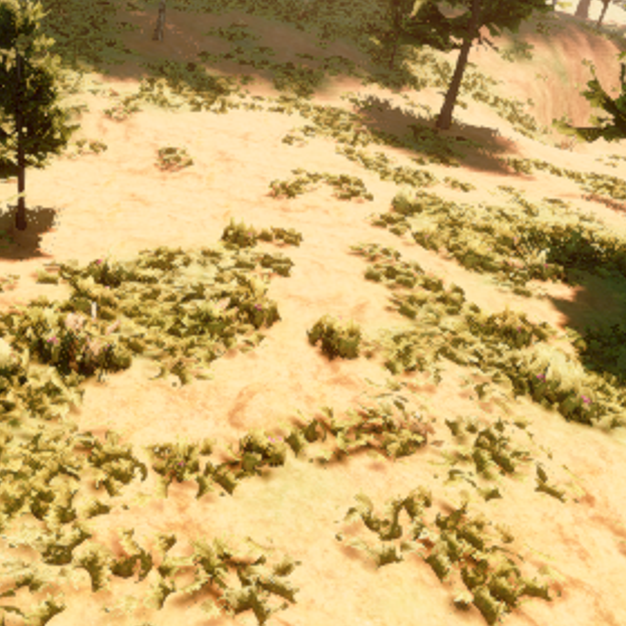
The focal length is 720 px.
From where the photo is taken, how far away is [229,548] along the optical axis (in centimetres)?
611

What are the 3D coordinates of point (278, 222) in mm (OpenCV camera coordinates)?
(-703, -1693, 13068)

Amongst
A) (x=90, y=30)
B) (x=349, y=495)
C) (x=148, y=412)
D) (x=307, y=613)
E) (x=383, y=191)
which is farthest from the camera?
(x=90, y=30)

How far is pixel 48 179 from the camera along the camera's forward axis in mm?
13876

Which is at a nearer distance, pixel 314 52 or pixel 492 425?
pixel 492 425

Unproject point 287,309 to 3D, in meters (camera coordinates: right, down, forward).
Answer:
(-0.42, -0.07, 10.07)

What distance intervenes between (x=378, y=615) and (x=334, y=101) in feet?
60.5

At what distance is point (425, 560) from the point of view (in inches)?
260

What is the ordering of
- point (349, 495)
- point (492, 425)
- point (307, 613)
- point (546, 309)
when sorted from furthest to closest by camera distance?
point (546, 309) > point (492, 425) > point (349, 495) > point (307, 613)

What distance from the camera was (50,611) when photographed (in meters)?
5.15

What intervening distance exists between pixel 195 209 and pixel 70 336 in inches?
218

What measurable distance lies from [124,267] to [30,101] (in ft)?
9.90

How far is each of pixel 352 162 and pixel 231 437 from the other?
10.5m

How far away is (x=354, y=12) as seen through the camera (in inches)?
1135

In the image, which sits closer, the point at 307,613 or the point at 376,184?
the point at 307,613

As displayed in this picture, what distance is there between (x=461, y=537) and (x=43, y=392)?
14.4 ft

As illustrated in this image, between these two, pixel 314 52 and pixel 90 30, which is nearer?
pixel 90 30

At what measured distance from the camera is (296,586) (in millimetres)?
5979

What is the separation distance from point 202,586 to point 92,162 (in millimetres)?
11814

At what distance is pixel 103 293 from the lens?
919 cm

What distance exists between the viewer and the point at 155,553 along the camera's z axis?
5.96 meters

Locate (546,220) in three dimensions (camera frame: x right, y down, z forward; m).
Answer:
(4.58, -1.92, 15.00)

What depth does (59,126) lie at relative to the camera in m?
10.5
